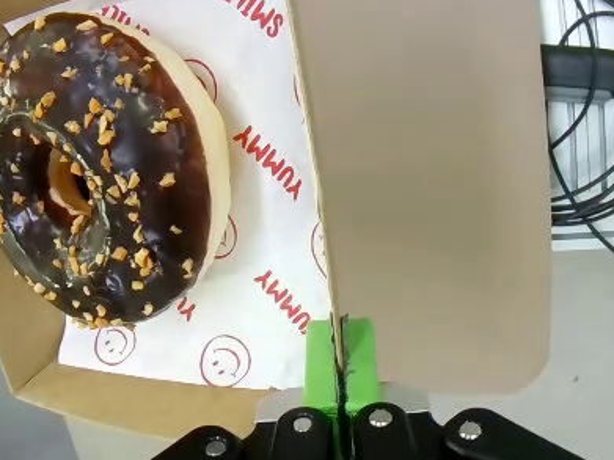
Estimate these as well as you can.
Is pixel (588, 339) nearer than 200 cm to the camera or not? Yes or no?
Yes
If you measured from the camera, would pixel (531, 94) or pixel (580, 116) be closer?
Pixel (531, 94)
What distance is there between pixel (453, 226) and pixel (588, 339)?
Approx. 102.7 cm
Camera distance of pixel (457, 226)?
Approx. 41.9 cm
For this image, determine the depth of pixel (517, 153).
Approx. 39.0 cm
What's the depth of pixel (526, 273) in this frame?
Approx. 41.0 cm
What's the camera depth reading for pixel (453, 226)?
Approx. 42.0 cm
